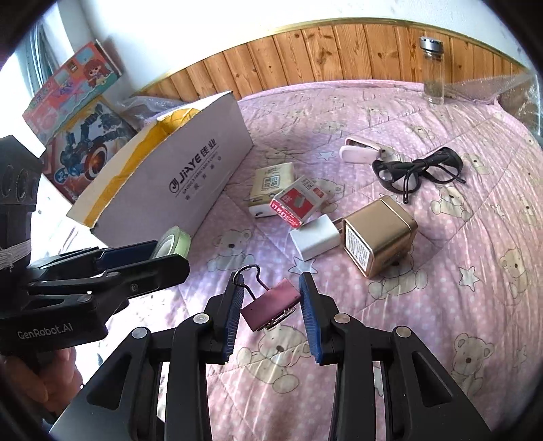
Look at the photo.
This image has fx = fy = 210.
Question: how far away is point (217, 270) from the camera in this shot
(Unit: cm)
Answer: 22.7cm.

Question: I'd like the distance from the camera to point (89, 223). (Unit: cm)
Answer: 28.7cm.

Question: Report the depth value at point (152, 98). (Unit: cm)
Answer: 68.5cm.

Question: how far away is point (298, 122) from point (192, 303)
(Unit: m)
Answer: 0.389m.

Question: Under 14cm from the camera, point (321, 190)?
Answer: No.

